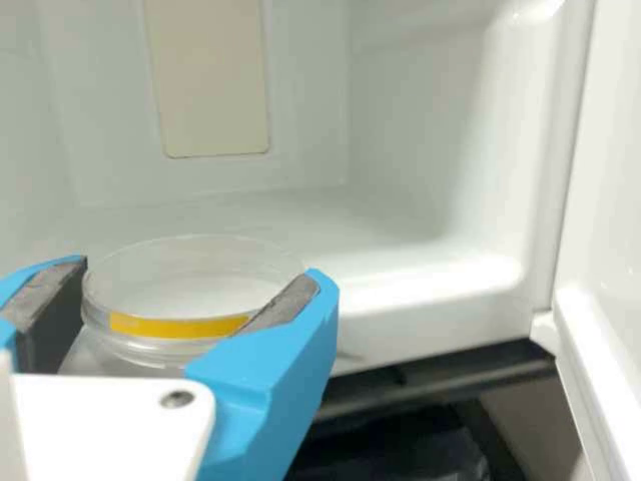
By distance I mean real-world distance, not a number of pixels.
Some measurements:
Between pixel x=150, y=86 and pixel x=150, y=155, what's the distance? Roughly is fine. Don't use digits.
Six centimetres

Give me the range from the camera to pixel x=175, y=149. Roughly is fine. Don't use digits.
Forty-two centimetres

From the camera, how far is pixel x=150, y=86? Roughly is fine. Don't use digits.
Forty centimetres

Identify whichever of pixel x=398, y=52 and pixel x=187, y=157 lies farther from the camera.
Pixel x=187, y=157

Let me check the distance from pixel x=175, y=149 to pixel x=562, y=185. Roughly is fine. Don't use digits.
Thirty-three centimetres

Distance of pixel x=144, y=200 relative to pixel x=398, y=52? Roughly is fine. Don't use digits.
Twenty-six centimetres

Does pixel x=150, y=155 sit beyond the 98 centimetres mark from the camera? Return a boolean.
False

